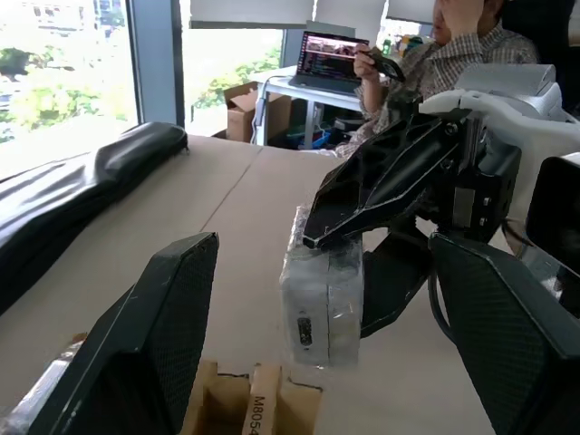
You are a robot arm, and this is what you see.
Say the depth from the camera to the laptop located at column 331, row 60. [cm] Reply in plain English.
The camera sees the laptop located at column 331, row 60 at a depth of 134.9 cm.
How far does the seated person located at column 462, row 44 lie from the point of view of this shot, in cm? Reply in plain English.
Looking through the camera, the seated person located at column 462, row 44 is about 86.5 cm away.
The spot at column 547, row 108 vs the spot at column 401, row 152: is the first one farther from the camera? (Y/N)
Y
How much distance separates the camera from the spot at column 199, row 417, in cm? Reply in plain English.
Seen from the camera, the spot at column 199, row 417 lies at a depth of 19.7 cm.
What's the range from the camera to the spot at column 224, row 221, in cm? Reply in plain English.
From where the picture was taken, the spot at column 224, row 221 is about 43.3 cm away.
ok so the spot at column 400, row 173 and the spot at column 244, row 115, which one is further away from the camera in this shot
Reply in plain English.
Of the spot at column 400, row 173 and the spot at column 244, row 115, the one with the larger depth is the spot at column 244, row 115.
